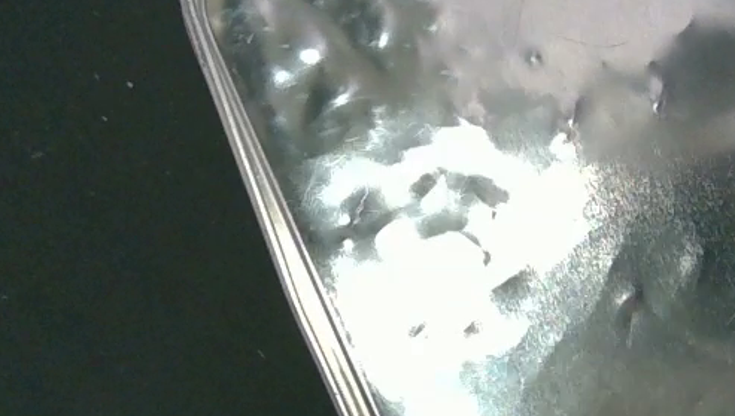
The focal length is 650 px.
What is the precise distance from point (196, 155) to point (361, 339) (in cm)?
19.3

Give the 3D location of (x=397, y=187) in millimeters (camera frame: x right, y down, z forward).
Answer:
(5, -3, 113)

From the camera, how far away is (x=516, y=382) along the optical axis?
111 millimetres

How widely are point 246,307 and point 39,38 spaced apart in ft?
0.499

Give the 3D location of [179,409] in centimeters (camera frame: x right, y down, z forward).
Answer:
(-6.8, 7.4, 24.0)

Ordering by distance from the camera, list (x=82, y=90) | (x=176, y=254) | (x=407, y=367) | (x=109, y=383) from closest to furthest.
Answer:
(x=407, y=367) < (x=109, y=383) < (x=176, y=254) < (x=82, y=90)

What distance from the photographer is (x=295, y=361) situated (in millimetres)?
248

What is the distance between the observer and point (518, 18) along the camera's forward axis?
0.124 metres

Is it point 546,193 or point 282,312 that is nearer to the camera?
point 546,193

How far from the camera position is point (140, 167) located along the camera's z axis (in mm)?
279

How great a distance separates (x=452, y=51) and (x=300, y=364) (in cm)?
16.1

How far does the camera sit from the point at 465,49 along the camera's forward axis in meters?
0.120

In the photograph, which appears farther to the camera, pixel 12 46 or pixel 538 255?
pixel 12 46

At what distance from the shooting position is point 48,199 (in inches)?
10.72

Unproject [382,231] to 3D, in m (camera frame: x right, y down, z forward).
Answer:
(0.003, 0.004, 0.111)

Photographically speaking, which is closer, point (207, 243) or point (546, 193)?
point (546, 193)

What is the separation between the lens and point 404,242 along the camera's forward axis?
11.2 centimetres

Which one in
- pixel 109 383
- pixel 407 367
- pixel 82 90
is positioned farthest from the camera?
pixel 82 90

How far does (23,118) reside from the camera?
28.6 cm

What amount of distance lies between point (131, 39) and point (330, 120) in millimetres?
221

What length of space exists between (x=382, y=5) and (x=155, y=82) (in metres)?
0.201

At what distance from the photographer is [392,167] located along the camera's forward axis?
0.372 feet

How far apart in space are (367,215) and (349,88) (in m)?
0.022
